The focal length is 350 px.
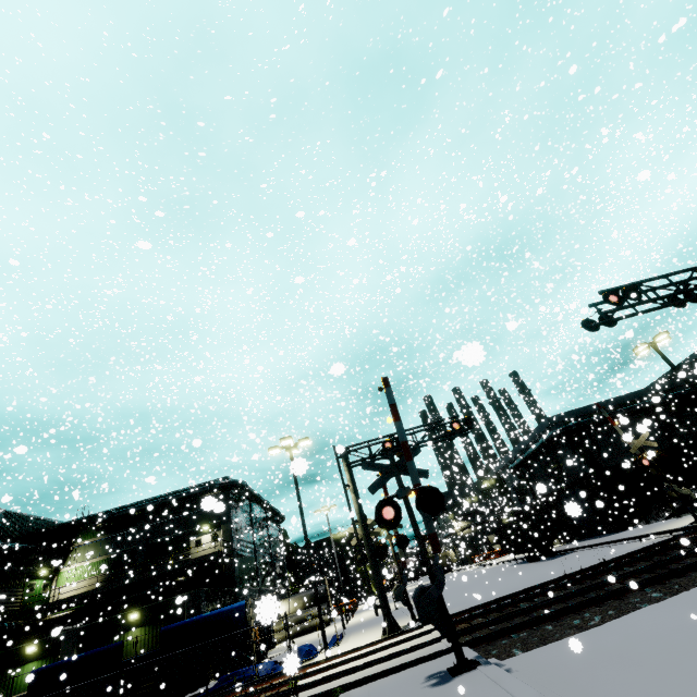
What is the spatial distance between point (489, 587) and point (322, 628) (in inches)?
565

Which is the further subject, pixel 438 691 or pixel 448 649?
pixel 448 649

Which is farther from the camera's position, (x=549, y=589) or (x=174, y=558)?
(x=174, y=558)

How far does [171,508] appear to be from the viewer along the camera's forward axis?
34.9m

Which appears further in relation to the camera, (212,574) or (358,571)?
(358,571)

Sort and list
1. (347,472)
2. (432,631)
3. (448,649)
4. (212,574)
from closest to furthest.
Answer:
(448,649), (432,631), (347,472), (212,574)

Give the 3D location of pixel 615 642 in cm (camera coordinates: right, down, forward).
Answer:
(555, 610, 724)

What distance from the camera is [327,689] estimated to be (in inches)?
357

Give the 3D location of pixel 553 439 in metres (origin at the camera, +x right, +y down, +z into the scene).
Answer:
(20.06, 8.89, 34.06)

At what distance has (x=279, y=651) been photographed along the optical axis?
2686 centimetres

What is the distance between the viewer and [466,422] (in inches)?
799

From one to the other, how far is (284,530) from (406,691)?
7490 centimetres

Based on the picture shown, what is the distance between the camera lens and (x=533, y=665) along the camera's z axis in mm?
7438

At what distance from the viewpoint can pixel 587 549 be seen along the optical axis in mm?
27125

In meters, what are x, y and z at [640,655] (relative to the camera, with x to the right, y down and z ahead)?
(5.26, 5.52, 6.27)

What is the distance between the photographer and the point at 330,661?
14.2 meters

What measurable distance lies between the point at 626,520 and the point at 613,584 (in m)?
24.7

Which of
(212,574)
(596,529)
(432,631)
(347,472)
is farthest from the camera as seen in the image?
(596,529)

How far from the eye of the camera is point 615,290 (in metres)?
12.9

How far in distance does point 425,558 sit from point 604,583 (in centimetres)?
767

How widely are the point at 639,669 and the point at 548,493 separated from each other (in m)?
40.2

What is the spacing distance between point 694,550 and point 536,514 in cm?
2054

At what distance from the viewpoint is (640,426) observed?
6793 millimetres
